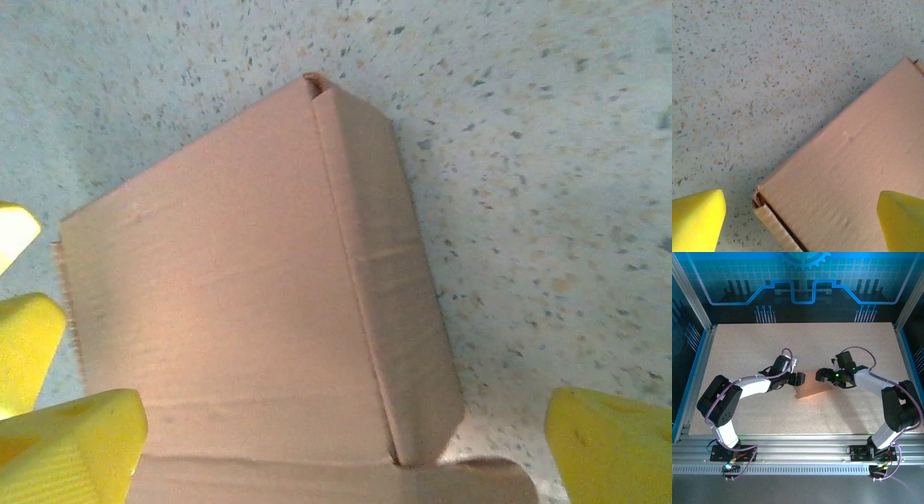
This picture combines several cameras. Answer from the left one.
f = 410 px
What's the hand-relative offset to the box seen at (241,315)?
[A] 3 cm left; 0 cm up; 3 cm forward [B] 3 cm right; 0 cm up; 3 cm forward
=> [A]
